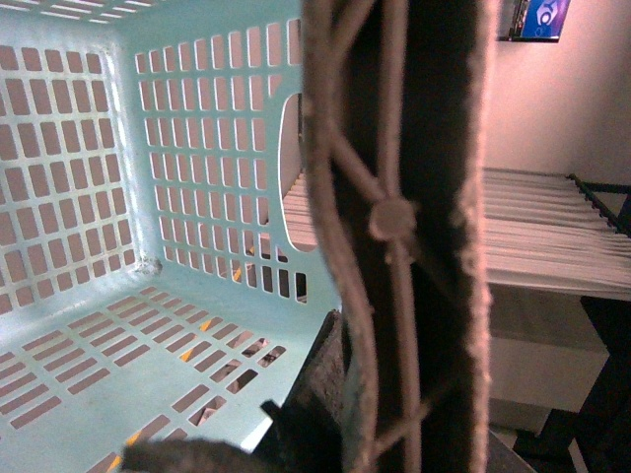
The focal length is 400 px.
Question: Report the point-to-point distance between the surface at [213, 276] and the surface at [218, 403].
(a) 6 cm
(b) 12 cm
Answer: (b) 12 cm

Question: Verify: the surface at [218, 403] has smaller depth from the camera than the surface at [223, 280].
(a) Yes
(b) No
Answer: (a) Yes

Question: Quick one: depth of the surface at [213, 276]?
(a) 33 cm
(b) 49 cm
Answer: (a) 33 cm

Question: Distance between the surface at [214, 147] and the surface at [55, 82] please
(a) 28 cm
(b) 11 cm
(c) 18 cm
Answer: (b) 11 cm

Question: What's the camera's distance to the surface at [224, 352]?
(a) 6 cm
(b) 17 cm
(c) 10 cm
(d) 28 cm
Answer: (d) 28 cm

Question: Distance between the surface at [224, 352] and the surface at [17, 396] please
(a) 8 cm
(b) 13 cm
Answer: (b) 13 cm

